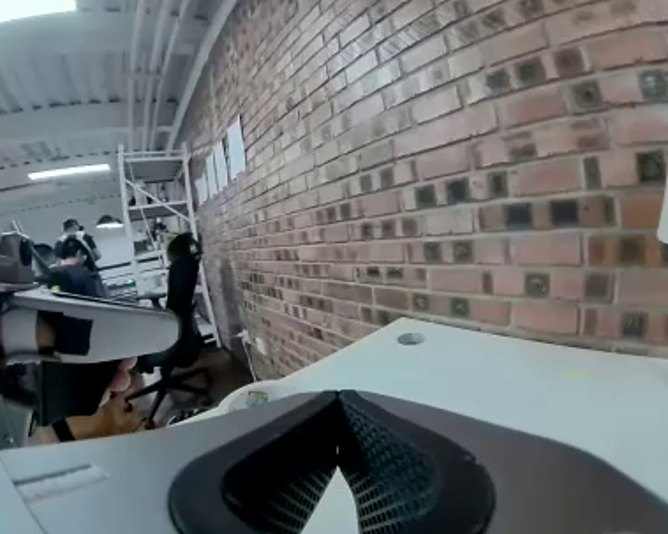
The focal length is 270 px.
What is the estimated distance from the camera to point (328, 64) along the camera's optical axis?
0.655 metres

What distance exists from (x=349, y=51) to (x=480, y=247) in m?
0.599

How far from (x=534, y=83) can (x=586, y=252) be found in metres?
0.284

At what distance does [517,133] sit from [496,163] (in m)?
0.063

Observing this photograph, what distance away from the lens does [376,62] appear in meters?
0.536

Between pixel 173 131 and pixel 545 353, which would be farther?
pixel 173 131

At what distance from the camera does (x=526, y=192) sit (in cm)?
37.4

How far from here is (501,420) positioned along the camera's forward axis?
259mm

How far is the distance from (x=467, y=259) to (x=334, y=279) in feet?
1.440

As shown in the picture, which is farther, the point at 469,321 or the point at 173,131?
the point at 173,131

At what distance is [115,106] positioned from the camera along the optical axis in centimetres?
240.4

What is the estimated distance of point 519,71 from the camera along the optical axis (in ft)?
1.062

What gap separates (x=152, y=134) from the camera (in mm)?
2849

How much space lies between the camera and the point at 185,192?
2295mm

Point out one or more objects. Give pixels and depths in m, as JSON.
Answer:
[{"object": "roll", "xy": [245, 393], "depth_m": 0.333}]

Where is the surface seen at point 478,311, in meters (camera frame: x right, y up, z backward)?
(0.286, -0.089, -0.484)

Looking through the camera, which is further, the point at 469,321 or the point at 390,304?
the point at 390,304

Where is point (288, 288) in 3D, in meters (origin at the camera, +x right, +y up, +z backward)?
(-0.189, -0.088, -1.084)
